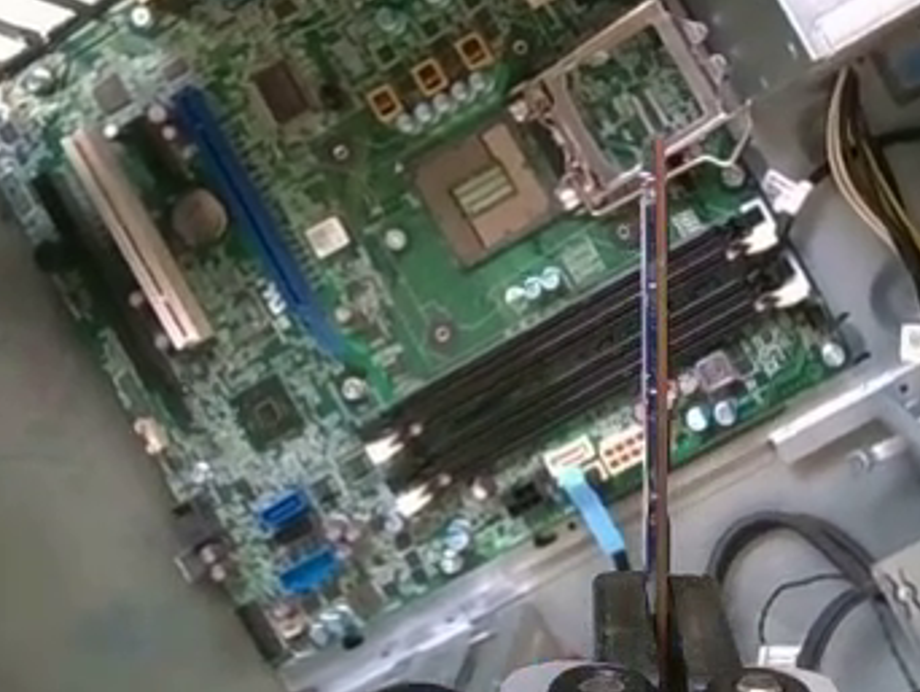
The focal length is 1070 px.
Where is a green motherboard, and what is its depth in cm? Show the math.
Location: (369, 195)
Endpoints: (117, 385), (714, 86)
Span in the image = sqrt((714 - 117)^2 + (385 - 86)^2) = 668 px
Actual span: about 24.3 cm
Distance = focal length * actual span / span in the image = 1070 * 24.3 / 668 = 38.9 cm
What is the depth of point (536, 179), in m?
0.38
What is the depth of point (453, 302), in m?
0.38
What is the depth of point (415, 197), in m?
0.38
